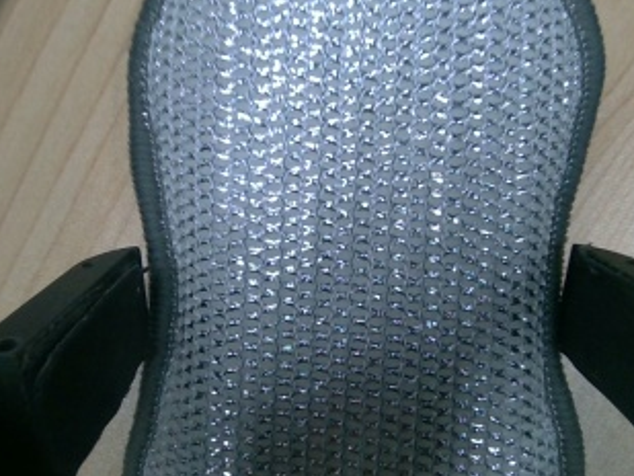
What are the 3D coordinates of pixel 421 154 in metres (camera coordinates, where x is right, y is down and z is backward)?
(0.018, -0.014, -0.077)

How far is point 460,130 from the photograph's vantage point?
0.252 ft

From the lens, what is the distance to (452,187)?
77 millimetres

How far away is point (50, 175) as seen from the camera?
10.8 centimetres

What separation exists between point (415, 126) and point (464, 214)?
0.017 meters

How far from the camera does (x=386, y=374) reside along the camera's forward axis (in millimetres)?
79

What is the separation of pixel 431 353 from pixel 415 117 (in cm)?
4.1

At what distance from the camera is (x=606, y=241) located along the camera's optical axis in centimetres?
10.7

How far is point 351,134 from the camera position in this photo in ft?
0.251

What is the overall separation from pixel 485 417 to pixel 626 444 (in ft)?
0.144

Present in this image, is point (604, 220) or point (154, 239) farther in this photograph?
point (604, 220)

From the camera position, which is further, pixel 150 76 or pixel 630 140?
pixel 630 140

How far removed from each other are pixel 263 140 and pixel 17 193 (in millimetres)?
73

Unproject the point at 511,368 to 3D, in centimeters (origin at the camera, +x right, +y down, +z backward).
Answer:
(3.5, 2.3, -8.0)

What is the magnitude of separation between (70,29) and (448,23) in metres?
0.089

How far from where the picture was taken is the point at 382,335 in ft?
0.257

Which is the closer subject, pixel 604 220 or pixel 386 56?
pixel 386 56

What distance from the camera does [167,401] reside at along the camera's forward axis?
0.264 feet

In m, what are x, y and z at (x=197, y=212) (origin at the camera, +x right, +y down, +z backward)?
(-0.021, -0.004, -0.077)

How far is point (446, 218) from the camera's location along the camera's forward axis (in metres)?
0.078
